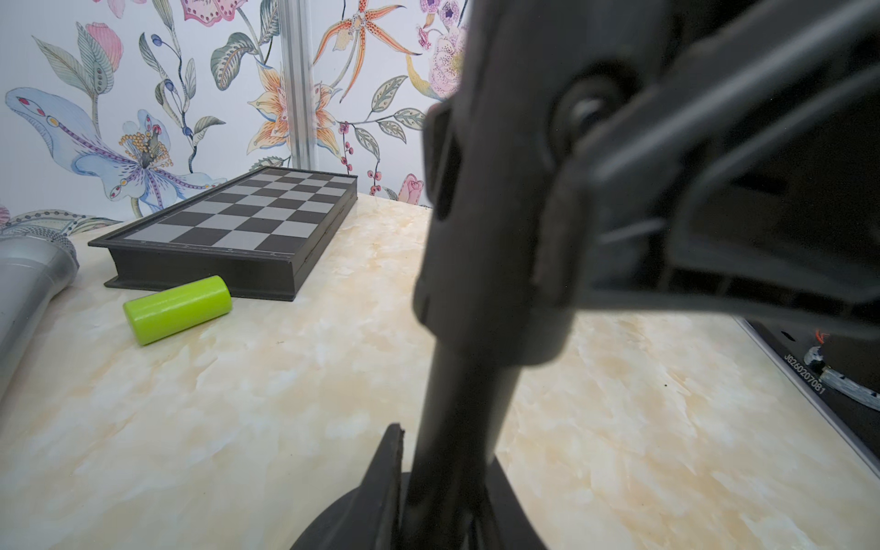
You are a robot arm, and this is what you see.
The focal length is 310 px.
<question>Which way, right or left, should the robot turn its wrist to bring the closed chessboard case at pixel [248, 223] to the middle of the picture?</question>
<answer>left</answer>
<question>If the closed chessboard case at pixel [248, 223] is the target, which direction of camera turn would worsen the aim, left or right?</question>
<answer>right</answer>
